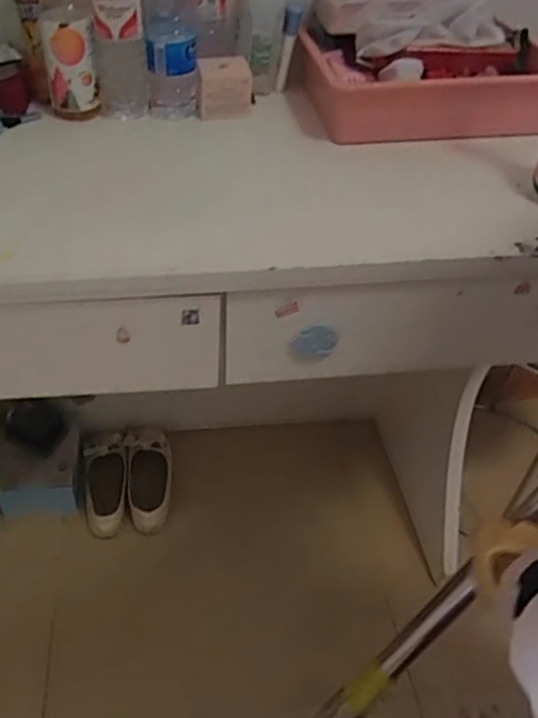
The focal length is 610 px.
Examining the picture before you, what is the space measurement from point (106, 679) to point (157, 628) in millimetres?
122

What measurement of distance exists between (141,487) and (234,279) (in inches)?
28.78

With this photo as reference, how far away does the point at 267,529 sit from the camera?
4.111 ft

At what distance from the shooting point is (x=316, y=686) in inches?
45.31

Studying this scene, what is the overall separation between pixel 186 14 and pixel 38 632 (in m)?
1.068

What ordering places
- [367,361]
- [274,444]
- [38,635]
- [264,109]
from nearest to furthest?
1. [367,361]
2. [264,109]
3. [38,635]
4. [274,444]

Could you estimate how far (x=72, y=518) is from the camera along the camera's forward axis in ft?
3.923

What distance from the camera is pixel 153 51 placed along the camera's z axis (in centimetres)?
72.8

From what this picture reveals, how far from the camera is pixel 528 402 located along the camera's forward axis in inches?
58.83

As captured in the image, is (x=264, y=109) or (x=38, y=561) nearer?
(x=264, y=109)

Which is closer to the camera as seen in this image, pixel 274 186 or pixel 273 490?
pixel 274 186

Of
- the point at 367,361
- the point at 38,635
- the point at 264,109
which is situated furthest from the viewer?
the point at 38,635

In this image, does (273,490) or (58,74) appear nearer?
(58,74)

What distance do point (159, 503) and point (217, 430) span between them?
255 mm

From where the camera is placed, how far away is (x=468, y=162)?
29.40 inches

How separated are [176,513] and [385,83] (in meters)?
0.895

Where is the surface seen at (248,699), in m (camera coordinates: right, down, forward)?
(-0.042, 0.606, 1.140)

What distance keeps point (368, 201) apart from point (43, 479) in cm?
83.2

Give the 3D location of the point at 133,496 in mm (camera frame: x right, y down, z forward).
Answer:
(-265, 263, 1175)

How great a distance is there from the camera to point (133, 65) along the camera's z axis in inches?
29.50

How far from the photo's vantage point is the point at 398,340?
0.665 metres

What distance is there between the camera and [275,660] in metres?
1.171

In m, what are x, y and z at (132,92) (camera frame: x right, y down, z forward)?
(-0.183, -0.357, 0.772)
